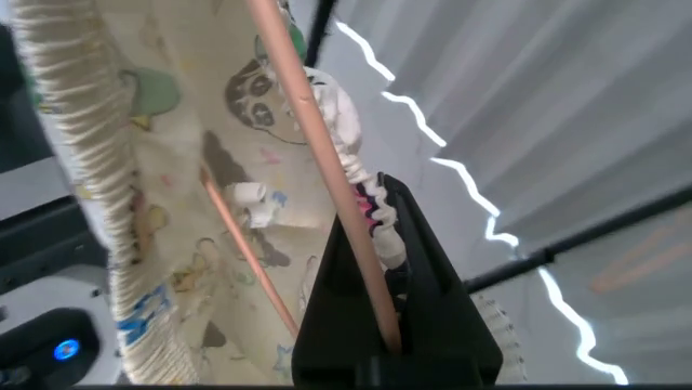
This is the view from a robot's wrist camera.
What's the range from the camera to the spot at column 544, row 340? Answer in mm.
1364

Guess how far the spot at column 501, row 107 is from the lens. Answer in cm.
136.0

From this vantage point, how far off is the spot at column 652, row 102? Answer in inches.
38.4

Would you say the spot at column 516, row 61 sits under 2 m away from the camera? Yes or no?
yes

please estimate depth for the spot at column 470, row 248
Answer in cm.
146.0

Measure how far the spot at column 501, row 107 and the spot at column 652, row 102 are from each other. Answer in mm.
470

